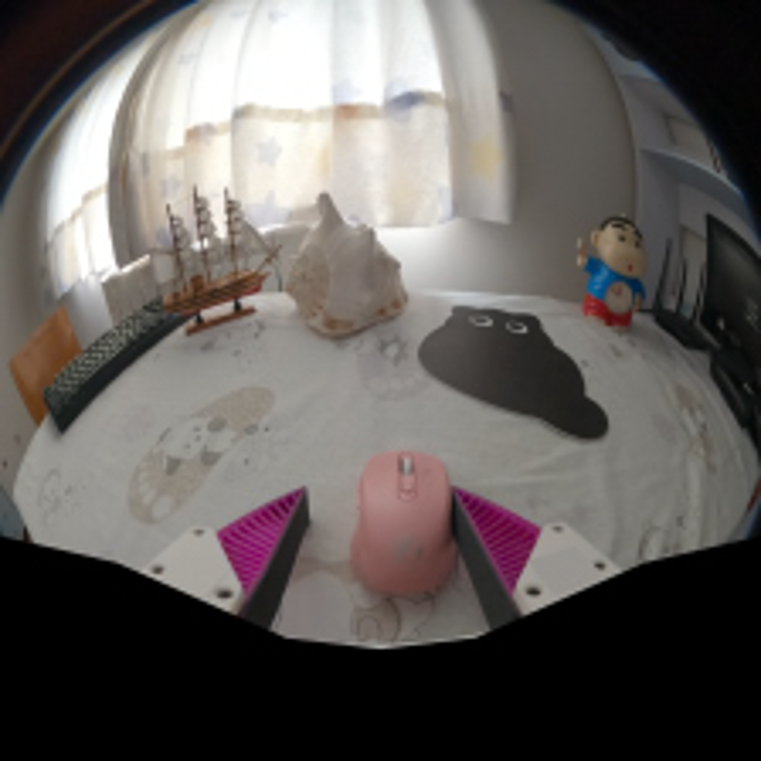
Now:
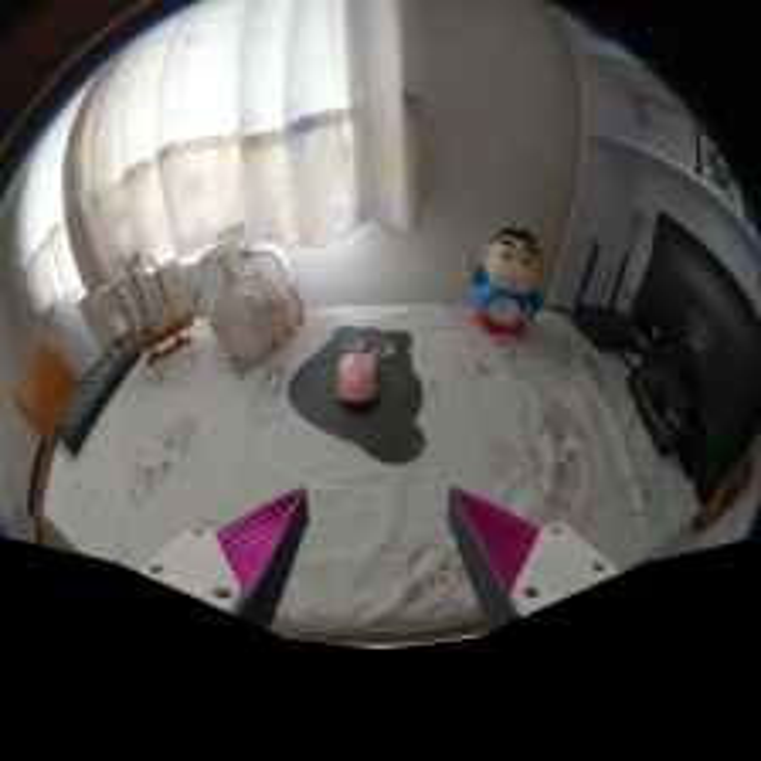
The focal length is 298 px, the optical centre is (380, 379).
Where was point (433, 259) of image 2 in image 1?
[521, 263]
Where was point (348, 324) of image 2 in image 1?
[465, 304]
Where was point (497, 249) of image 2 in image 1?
[611, 232]
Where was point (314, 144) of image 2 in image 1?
[420, 118]
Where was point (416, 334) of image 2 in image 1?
[541, 318]
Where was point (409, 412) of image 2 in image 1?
[576, 387]
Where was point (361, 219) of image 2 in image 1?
[454, 210]
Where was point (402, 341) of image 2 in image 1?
[531, 322]
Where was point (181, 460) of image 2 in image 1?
[240, 449]
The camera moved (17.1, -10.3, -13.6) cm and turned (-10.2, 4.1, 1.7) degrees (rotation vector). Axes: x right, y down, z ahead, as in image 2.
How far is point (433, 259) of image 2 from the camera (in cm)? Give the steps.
In image 1: (521, 263)
Lens distortion: too large to triangulate
Estimated depth ≈ 79.4 cm
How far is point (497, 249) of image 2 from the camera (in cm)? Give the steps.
In image 1: (611, 232)
Lens distortion: too large to triangulate
Estimated depth ≈ 46.2 cm
